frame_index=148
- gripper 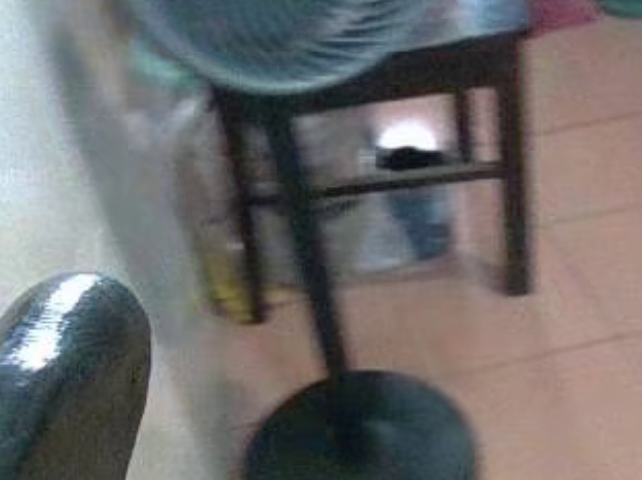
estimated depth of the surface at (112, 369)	8.9 centimetres
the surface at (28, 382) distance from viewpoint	7.4 centimetres
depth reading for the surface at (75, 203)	62.4 centimetres
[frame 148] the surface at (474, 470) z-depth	94.2 centimetres
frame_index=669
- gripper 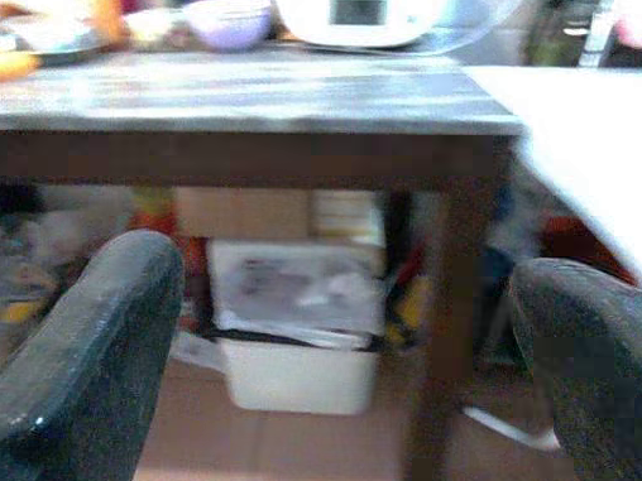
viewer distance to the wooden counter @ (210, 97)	61.3 centimetres
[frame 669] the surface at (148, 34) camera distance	89.2 centimetres
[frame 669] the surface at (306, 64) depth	79.8 centimetres
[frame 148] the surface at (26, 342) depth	8.0 centimetres
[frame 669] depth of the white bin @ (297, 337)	95.3 centimetres
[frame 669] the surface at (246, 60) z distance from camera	83.0 centimetres
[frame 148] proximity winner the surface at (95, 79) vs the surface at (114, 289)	The surface at (114, 289)
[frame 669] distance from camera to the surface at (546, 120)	53.6 centimetres
